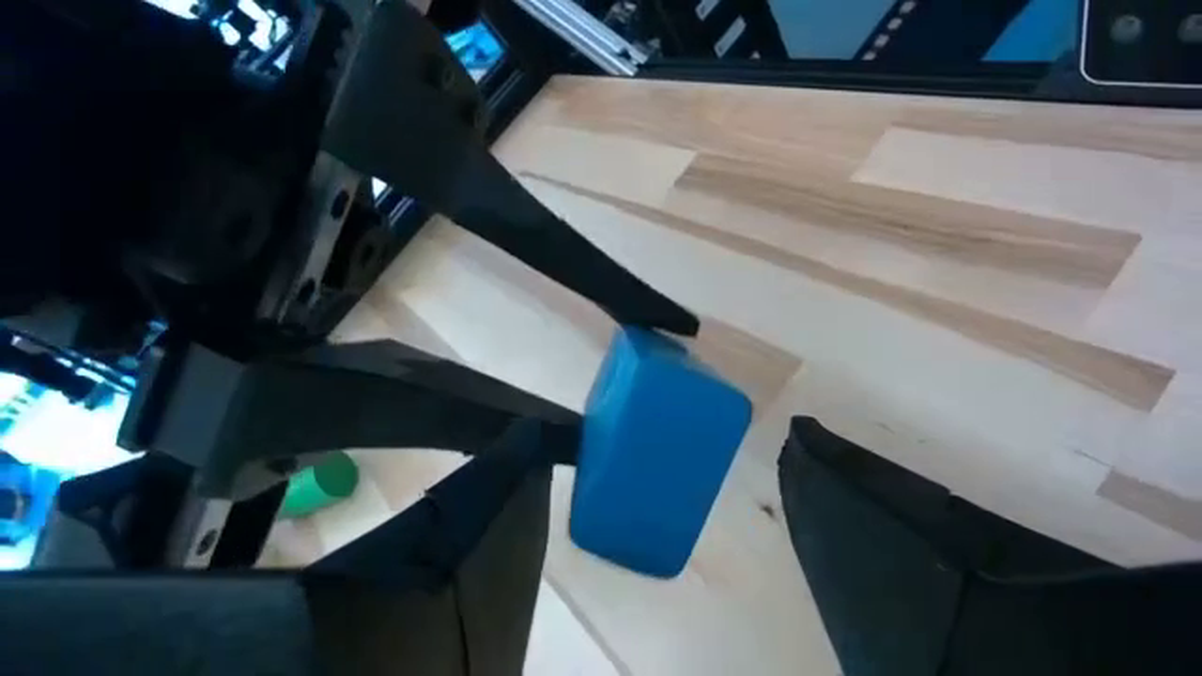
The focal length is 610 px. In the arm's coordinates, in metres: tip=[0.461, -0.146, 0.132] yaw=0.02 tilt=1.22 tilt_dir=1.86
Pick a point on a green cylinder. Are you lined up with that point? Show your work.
Green cylinder: pixel (323, 485)
Where the gripper would land, going straight down: (663, 450)
Error right in the picture ≈ -0.261 m
Error up in the picture ≈ 0.121 m, after correcting for the viewing angle (in raw pixels, the point is below the landing spot)
Picture right, in the arm's axes = (cos(yaw), sin(yaw)) = (cos(0.02), sin(0.02)) = (1.000, 0.020)
Picture up, in the arm's axes = (-sin(yaw), cos(yaw)) = (-0.020, 1.000)
Move = error right × picture right + error up × picture up = -0.261 × (1.000, 0.020) + 0.121 × (-0.020, 1.000) = (-0.263, 0.116) m
Goal = tip + move = (0.461, -0.146) + (-0.263, 0.116) = (0.198, -0.030) m
Length of the move = √((-0.263)² + 0.116²) = 0.287 m
Lined up (within 0.02 m)? 0.287 ≥ 0.02, so no
